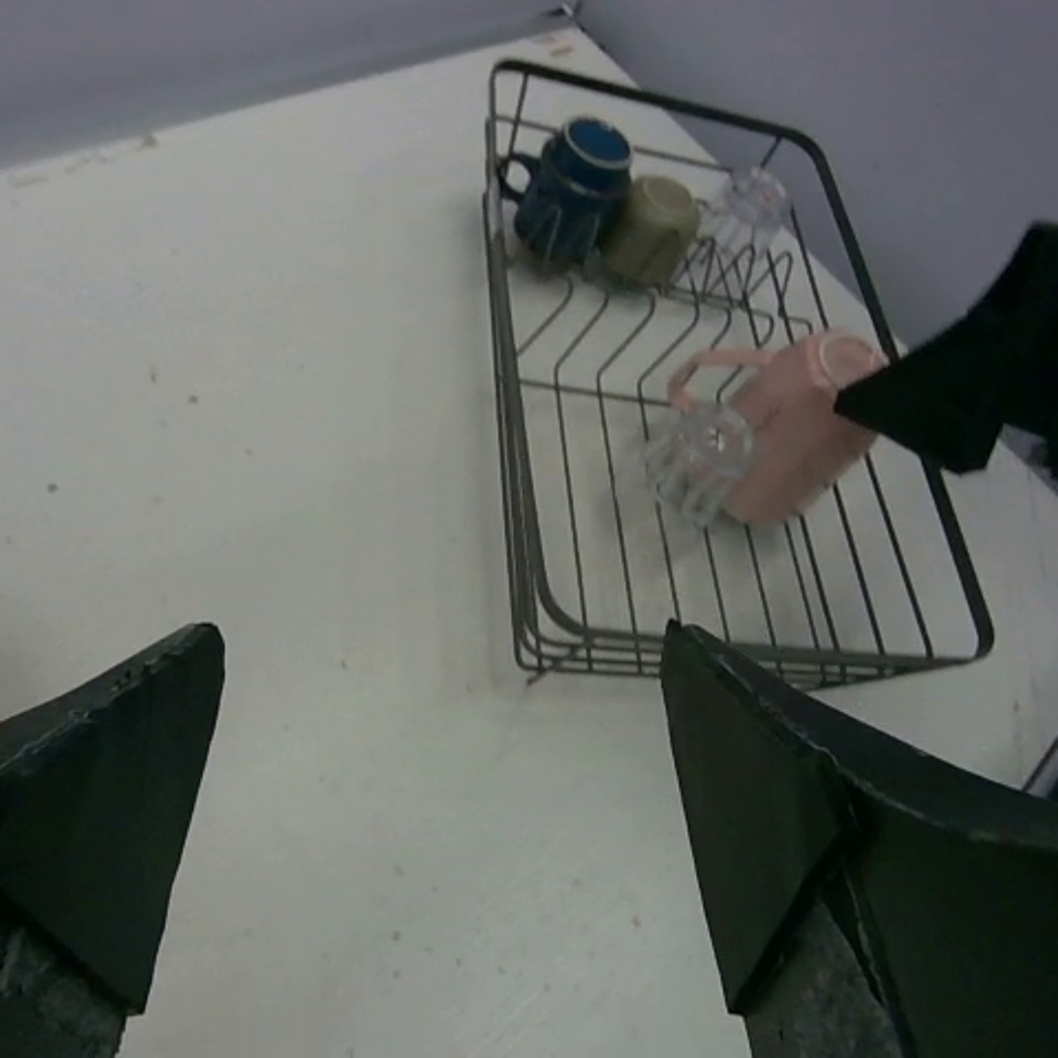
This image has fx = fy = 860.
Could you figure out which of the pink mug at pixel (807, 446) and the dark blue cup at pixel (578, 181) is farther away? The dark blue cup
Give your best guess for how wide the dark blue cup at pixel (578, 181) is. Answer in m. 0.092 m
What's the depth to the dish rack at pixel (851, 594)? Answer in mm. 572 mm
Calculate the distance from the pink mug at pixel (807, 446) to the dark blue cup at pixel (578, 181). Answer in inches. 9.0 in
